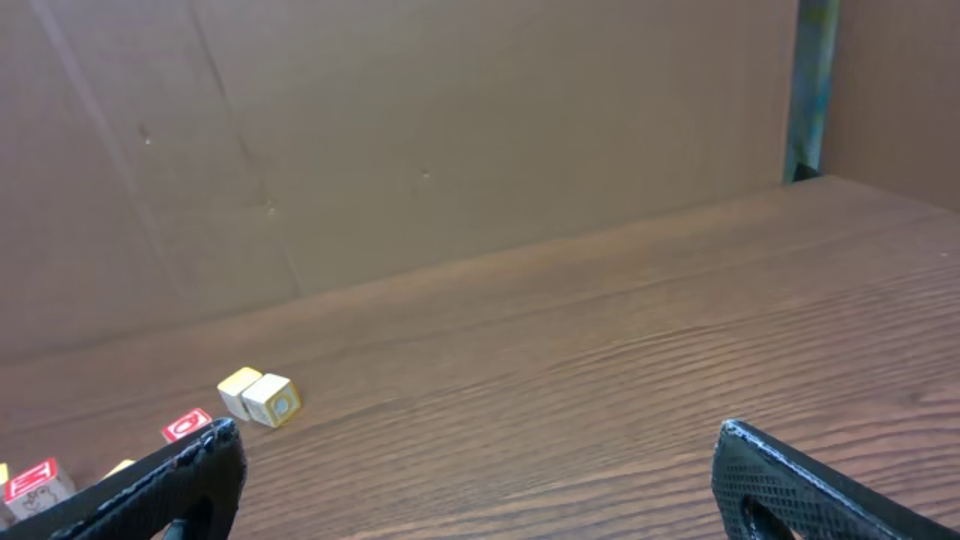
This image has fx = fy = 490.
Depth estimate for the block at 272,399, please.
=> ~39.6 cm.
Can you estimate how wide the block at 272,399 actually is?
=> ~4.2 cm.
